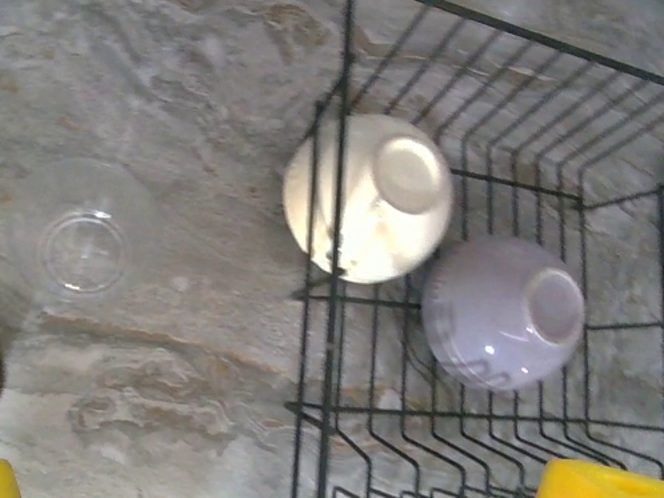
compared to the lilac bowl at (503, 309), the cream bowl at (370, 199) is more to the left in this shot.
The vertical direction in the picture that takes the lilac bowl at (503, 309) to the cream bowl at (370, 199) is up.
